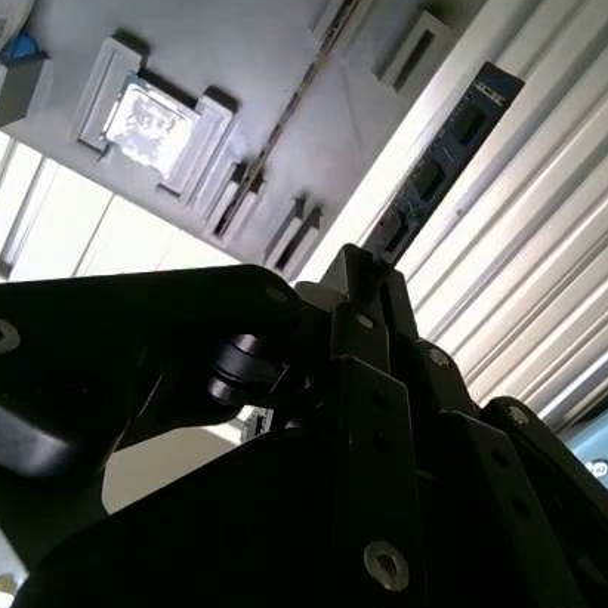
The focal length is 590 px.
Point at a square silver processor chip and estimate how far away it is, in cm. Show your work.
Position in the image: (148, 125)
Edge pixels: (114, 107), (186, 146)
Apparent span = √((186 - 114)² + (146 - 107)²) = 82 px
Physical span ≈ 3.7 cm
Distance = focal length × physical span / apparent span = 590 × 3.7 / 82 = 26.6 cm
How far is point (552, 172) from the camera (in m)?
0.31
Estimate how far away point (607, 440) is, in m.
0.35
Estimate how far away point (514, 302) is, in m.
0.35
